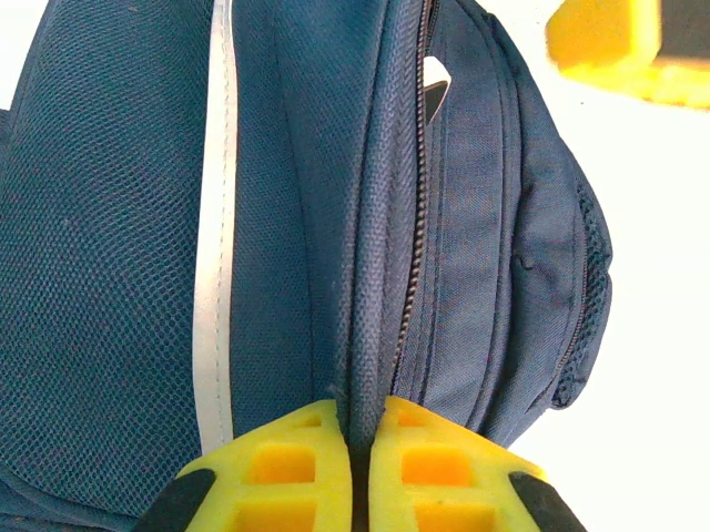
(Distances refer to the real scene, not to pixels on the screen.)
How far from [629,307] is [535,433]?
0.100 m

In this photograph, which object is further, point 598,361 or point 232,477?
point 598,361

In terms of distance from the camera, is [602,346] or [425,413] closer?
[425,413]

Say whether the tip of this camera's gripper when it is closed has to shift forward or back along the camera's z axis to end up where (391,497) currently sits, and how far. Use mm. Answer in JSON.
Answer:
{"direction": "back", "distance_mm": 35}

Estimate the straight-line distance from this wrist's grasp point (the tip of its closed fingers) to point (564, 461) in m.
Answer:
0.197

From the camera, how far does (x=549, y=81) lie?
305 millimetres

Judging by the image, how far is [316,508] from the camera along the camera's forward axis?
57mm

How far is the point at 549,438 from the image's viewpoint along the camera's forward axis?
23.9cm

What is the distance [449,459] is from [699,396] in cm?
26.8

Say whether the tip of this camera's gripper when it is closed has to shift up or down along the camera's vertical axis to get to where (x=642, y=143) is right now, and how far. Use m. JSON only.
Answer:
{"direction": "up", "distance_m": 0.120}

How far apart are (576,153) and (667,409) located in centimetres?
16.8

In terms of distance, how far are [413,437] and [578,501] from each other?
21.7cm

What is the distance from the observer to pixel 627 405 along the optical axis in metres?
0.248

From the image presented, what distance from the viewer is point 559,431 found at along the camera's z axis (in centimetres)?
24.0

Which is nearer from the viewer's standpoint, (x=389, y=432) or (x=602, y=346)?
(x=389, y=432)

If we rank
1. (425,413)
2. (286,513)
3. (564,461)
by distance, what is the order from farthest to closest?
1. (564,461)
2. (425,413)
3. (286,513)

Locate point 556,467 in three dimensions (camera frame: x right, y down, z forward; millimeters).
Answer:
(112, 110, 235)

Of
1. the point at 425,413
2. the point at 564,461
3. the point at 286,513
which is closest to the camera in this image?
the point at 286,513

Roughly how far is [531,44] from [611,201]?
0.418 feet

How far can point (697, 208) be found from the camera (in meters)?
0.289

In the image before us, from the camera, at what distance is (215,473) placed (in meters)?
0.063

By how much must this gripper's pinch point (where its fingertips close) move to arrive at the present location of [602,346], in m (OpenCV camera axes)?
(0.147, 0.013, 0.163)

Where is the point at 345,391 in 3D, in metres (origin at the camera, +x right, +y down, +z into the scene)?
(-0.001, 0.021, 0.071)

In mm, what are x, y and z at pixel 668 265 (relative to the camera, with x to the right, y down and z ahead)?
(203, 0, 275)

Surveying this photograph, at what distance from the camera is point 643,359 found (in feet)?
0.842

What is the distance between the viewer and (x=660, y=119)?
305mm

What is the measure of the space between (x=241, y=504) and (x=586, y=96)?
1.120ft
